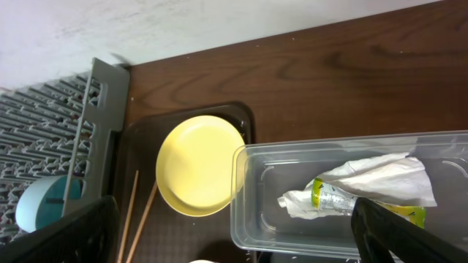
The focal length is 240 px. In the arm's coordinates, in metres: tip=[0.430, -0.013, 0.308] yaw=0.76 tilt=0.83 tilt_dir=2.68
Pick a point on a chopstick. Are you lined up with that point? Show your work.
Chopstick: pixel (134, 191)
Spot straight below the gripper: (300, 215)
Error right in the picture ≈ -0.328 m
Error up in the picture ≈ 0.044 m
Picture right, in the arm's axes = (cos(yaw), sin(yaw)) = (cos(0.76), sin(0.76)) = (0.725, 0.689)
Picture up, in the arm's axes = (-sin(yaw), cos(yaw)) = (-0.689, 0.725)
Move = error right · picture right + error up · picture up = -0.328 · (0.725, 0.689) + 0.044 · (-0.689, 0.725) = (-0.268, -0.194) m
New position = tip + move = (0.430, -0.013) + (-0.268, -0.194) = (0.162, -0.207) m
Length of the move = √((-0.268)² + (-0.194)²) = 0.331 m
Lined up (within 0.02 m)? 0.331 ≥ 0.02, so no
